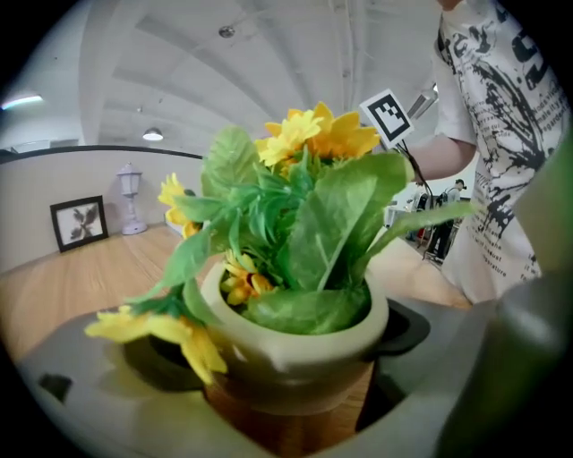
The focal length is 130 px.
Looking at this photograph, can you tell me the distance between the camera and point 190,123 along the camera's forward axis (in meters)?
3.247

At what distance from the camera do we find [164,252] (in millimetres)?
194

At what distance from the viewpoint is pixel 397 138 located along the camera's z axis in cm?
11.2

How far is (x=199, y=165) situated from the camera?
0.466 meters

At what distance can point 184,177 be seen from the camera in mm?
419
